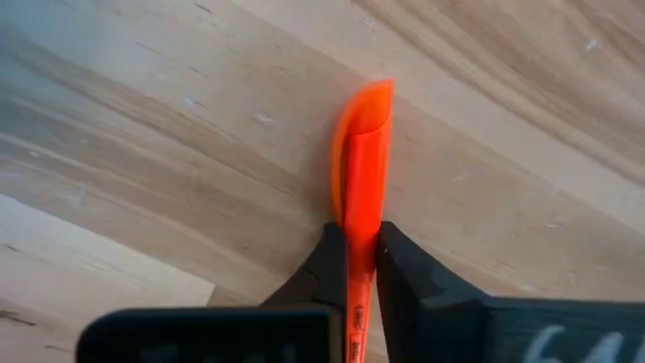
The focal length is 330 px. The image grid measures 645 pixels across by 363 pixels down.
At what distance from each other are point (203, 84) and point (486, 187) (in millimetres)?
91

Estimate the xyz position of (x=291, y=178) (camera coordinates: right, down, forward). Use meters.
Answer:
(-0.012, -0.001, 0.101)

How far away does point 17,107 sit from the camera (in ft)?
0.30

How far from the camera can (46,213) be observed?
0.339 feet

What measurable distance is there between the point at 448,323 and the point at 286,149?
0.07m

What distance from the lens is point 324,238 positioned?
93 millimetres

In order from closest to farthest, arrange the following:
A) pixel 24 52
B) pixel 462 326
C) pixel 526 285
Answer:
1. pixel 462 326
2. pixel 24 52
3. pixel 526 285

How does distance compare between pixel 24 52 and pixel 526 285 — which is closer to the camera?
pixel 24 52

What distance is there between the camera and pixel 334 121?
0.308 feet

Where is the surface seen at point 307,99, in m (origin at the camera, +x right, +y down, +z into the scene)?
(-0.006, -0.023, 0.093)

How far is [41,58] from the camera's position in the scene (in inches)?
3.44

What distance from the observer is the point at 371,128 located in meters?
0.09

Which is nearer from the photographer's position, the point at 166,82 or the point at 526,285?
the point at 166,82

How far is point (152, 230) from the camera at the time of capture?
106 millimetres

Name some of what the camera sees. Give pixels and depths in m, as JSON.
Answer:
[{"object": "orange pen", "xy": [360, 192], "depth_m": 0.094}, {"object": "table", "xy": [151, 151], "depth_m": 0.097}]

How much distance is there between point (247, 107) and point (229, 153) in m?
0.01

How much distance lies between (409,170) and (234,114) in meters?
0.06

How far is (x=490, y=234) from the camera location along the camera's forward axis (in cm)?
11.0
